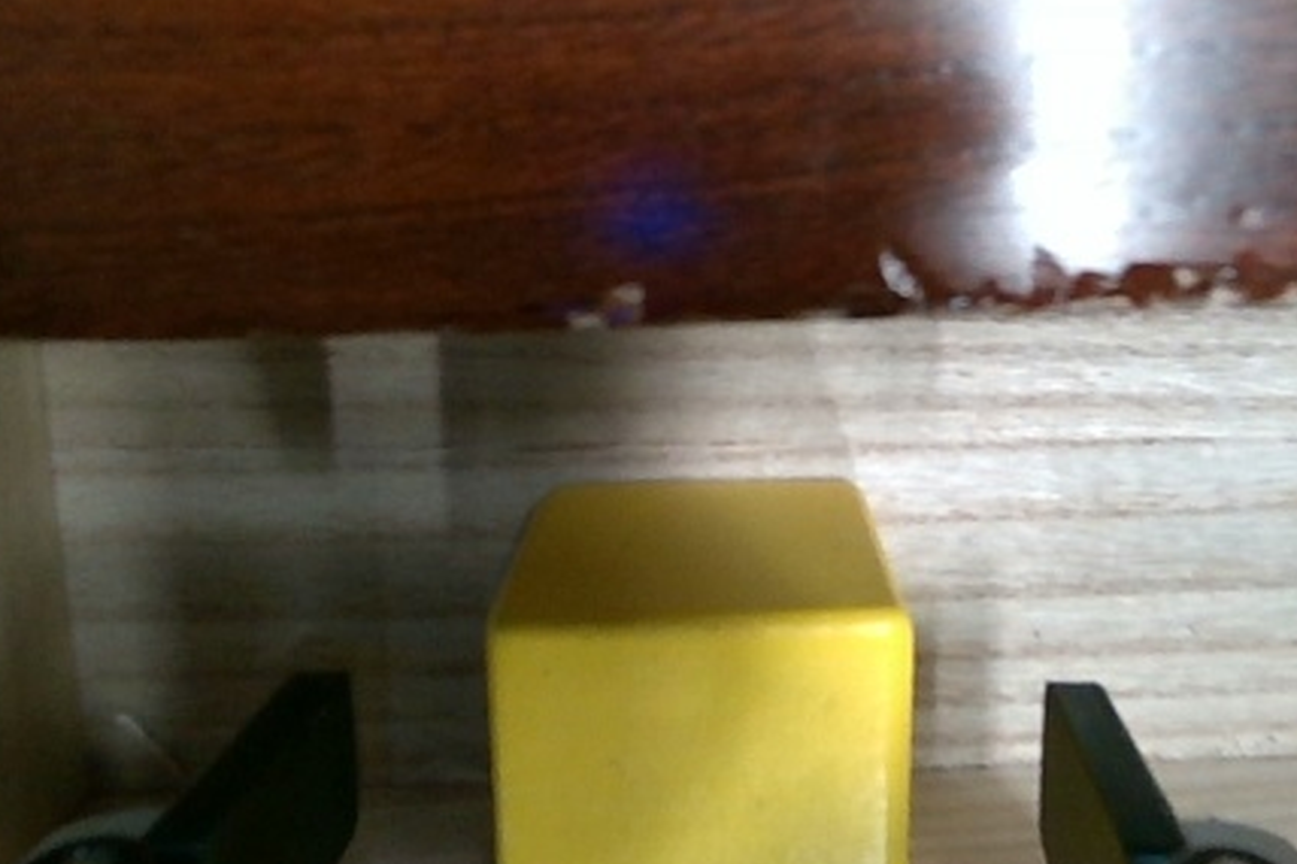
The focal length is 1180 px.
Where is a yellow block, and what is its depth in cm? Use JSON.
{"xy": [701, 641], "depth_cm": 13.5}
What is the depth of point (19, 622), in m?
0.168
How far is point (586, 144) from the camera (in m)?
0.088
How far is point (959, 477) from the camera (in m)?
0.185
